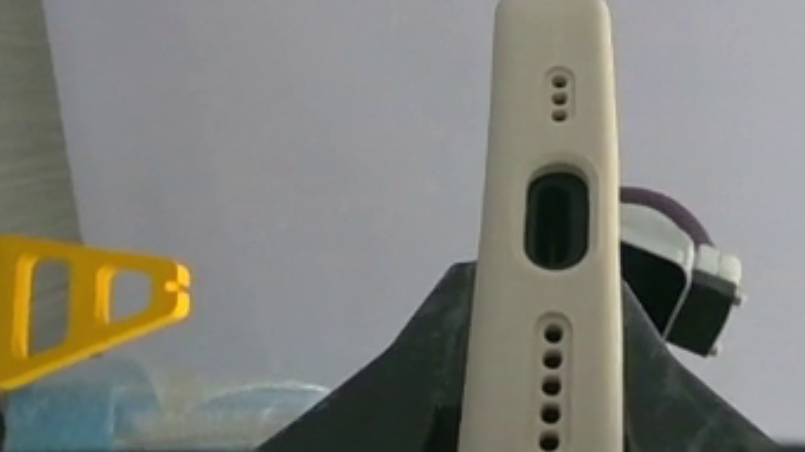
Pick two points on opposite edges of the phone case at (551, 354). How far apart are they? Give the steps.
True size ≈ 1.3 cm
Endpoints: (468, 353), (622, 356)
Apparent size = √((622 - 468)² + (356 - 353)²) = 154 px
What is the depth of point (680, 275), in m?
0.290
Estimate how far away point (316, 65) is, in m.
0.824
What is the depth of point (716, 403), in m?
0.092
